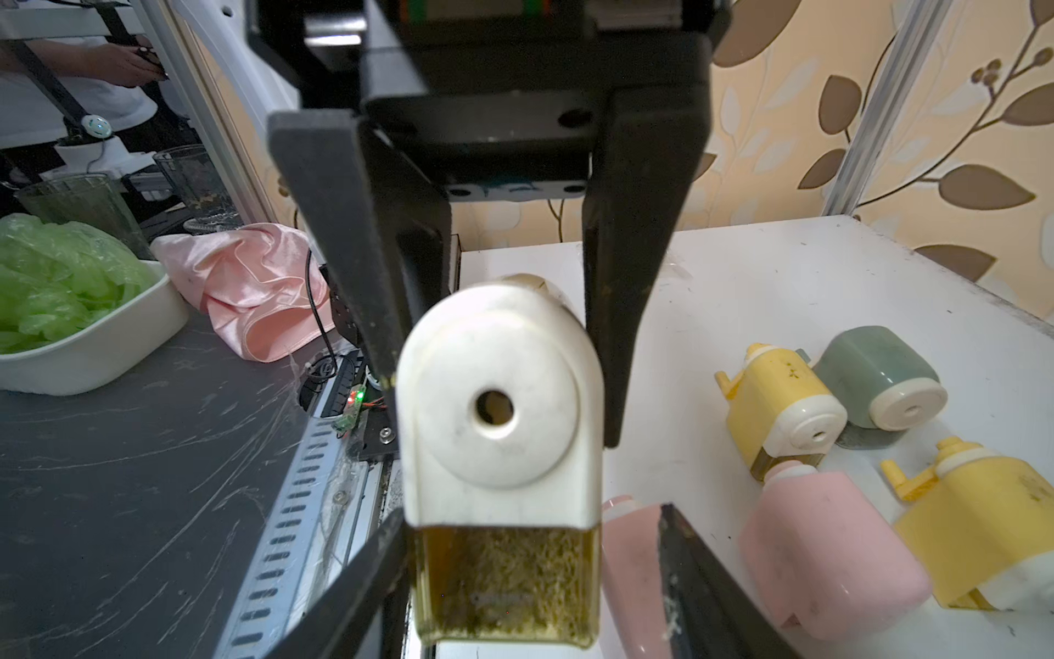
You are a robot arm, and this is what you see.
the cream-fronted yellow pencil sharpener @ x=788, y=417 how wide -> 83 millimeters.
